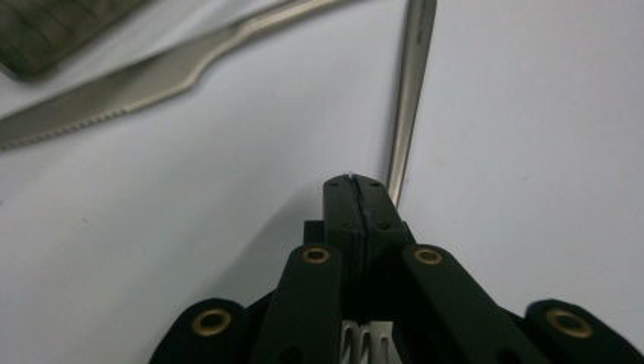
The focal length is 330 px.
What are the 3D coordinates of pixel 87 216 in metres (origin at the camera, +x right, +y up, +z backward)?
(-0.086, -0.012, -0.119)

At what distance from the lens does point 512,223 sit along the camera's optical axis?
12.5 centimetres

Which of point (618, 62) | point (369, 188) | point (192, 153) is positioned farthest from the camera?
point (618, 62)

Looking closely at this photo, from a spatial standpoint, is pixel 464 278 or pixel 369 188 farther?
pixel 369 188

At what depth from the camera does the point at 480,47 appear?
0.498 feet

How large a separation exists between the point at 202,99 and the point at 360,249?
97 mm

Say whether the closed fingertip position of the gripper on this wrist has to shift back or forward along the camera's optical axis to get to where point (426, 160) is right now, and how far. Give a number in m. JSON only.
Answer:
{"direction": "forward", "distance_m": 0.019}

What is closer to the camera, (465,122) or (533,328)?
(533,328)

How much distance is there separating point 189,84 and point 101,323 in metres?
0.093

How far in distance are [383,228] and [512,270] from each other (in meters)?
0.070

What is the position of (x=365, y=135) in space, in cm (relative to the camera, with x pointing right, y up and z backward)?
(1.8, 1.9, -13.5)

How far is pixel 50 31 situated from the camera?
121mm

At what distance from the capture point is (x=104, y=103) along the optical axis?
0.430 feet

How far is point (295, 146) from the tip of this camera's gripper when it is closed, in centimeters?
3.5

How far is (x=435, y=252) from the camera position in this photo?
7.4 cm

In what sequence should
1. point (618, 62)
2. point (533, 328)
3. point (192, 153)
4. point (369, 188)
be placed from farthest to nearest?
point (618, 62) > point (192, 153) > point (369, 188) > point (533, 328)

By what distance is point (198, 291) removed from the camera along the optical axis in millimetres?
113

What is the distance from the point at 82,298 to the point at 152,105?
0.075m

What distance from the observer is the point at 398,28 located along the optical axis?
0.503ft

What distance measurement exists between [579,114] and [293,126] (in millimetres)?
124

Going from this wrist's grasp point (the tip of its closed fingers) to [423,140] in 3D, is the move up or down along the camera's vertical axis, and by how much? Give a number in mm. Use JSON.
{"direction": "up", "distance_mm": 25}

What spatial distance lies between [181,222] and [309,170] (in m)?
0.051

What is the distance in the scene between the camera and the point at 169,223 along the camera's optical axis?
120 mm

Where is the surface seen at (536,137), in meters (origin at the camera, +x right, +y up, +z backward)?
(0.090, 0.019, -0.138)

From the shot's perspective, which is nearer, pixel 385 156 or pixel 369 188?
pixel 369 188

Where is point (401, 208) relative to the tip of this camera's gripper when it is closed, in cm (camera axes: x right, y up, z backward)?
(2.1, -0.3, -1.2)

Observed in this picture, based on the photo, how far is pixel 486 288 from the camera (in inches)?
4.59
